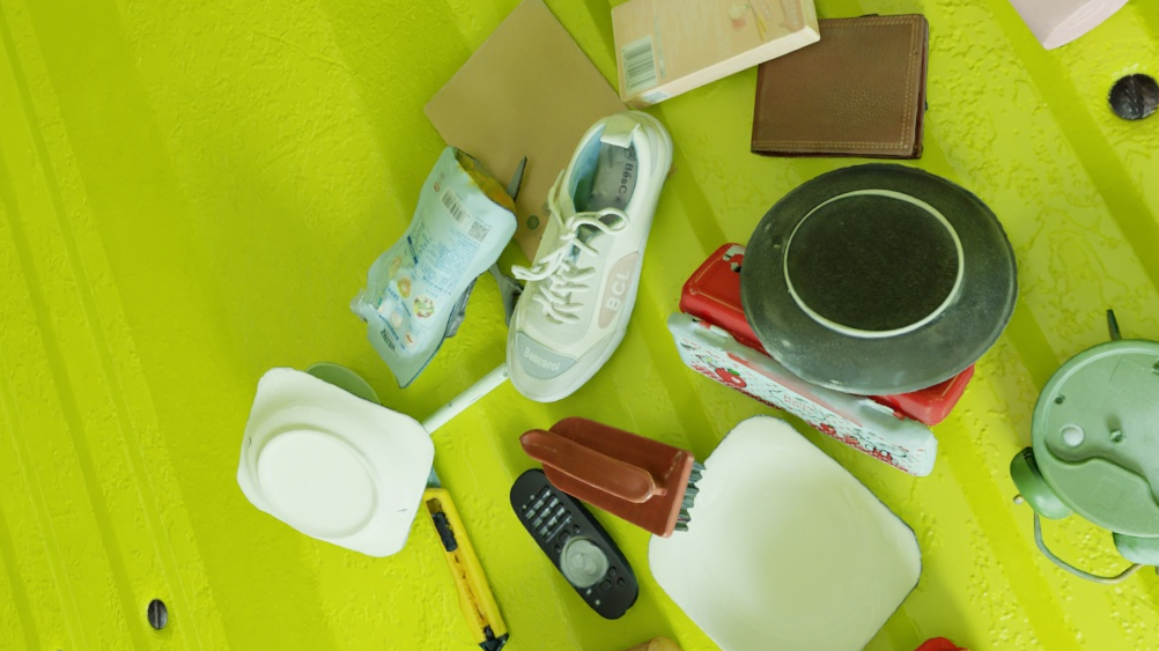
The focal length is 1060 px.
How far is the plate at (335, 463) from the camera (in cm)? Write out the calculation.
Edge pixels: (244, 429), (423, 495)
Physical size across the view ~ 16.1 cm
Apparent size = sqrt((423 - 244)**2 + (495 - 429)**2) = 191 px
Depth = focal length * physical size / apparent size = 1060 * 16.1 / 191 = 89.4 cm
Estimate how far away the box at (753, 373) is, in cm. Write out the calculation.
Edge pixels: (681, 290), (943, 420)
Physical size across the view ~ 20.6 cm
Apparent size = sqrt((943 - 681)**2 + (420 - 290)**2) = 292 px
Depth = focal length * physical size / apparent size = 1060 * 20.6 / 292 = 74.8 cm
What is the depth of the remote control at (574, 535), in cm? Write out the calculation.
Edge pixels: (521, 473), (629, 609)
Physical size across the view ~ 13.8 cm
Apparent size = sqrt((629 - 521)**2 + (609 - 473)**2) = 174 px
Depth = focal length * physical size / apparent size = 1060 * 13.8 / 174 = 84.1 cm
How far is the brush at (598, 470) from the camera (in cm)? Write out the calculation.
Edge pixels: (520, 442), (686, 495)
Physical size across the view ~ 13.0 cm
Apparent size = sqrt((686 - 520)**2 + (495 - 442)**2) = 174 px
Depth = focal length * physical size / apparent size = 1060 * 13.0 / 174 = 79.2 cm
